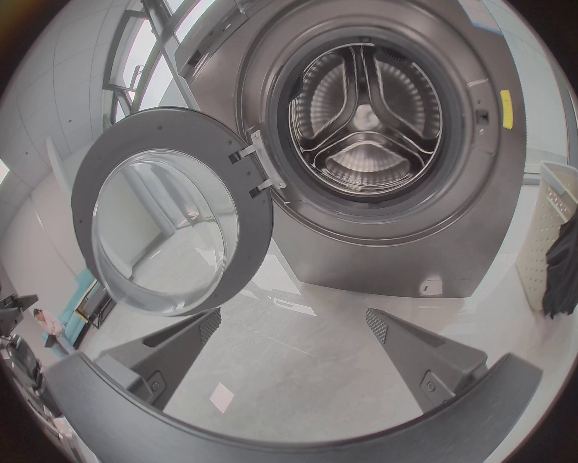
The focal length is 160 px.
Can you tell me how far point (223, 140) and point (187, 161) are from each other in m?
0.072

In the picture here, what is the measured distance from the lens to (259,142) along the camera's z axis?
0.287 m

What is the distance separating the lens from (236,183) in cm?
28.0

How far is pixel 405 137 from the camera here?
1.162 ft

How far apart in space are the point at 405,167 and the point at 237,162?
497mm

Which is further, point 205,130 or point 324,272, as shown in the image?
point 324,272

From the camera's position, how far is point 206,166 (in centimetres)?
24.7

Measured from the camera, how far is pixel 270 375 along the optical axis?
367 mm

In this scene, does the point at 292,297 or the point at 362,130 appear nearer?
the point at 362,130

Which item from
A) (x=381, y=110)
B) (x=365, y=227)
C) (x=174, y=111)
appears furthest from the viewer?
(x=381, y=110)

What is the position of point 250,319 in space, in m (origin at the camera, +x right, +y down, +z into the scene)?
(-0.153, 0.352, 0.567)

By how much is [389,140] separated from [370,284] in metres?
0.436

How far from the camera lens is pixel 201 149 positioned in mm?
232

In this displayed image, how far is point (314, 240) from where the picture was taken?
0.398 metres

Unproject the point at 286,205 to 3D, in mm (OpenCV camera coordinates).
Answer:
(-7, -62, 369)

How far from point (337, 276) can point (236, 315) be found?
462mm

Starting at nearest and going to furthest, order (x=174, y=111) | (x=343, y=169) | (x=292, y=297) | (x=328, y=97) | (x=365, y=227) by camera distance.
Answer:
(x=174, y=111), (x=365, y=227), (x=328, y=97), (x=343, y=169), (x=292, y=297)

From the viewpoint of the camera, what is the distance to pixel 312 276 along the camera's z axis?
20.84 inches

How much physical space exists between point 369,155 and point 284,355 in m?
0.694

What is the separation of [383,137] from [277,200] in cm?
37.9

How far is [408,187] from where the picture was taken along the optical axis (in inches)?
9.66

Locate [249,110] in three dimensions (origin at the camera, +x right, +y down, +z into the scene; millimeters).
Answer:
(-75, -228, 245)

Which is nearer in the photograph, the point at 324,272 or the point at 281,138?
the point at 281,138
